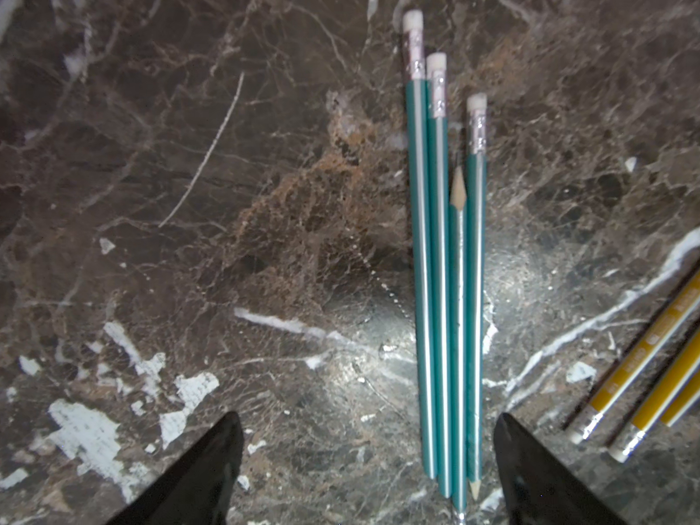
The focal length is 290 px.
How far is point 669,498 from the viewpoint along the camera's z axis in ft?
0.507

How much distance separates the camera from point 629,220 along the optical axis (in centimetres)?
11.8

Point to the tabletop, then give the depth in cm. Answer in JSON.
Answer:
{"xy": [138, 182], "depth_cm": 12.3}

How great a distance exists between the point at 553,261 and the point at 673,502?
0.528 ft

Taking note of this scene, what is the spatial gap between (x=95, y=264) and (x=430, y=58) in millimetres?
156

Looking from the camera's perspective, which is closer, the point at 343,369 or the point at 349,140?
the point at 349,140

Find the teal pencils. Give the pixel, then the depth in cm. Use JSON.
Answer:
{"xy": [438, 295], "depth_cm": 12.5}

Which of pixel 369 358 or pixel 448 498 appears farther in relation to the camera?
pixel 448 498

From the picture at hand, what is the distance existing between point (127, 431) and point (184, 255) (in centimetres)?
9.5

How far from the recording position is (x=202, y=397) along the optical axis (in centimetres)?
14.7

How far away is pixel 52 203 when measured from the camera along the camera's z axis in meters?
0.127

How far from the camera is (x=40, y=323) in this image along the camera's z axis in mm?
141

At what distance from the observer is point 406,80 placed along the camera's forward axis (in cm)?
10.7

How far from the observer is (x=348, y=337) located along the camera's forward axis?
137 mm

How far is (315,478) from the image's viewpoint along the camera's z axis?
158mm

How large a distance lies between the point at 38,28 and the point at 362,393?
0.184 meters

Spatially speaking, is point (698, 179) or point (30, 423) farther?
point (30, 423)

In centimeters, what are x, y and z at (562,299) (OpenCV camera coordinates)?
(9.7, 1.6, 12.8)

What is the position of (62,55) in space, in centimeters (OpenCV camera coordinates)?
(-10.4, -7.0, 11.3)
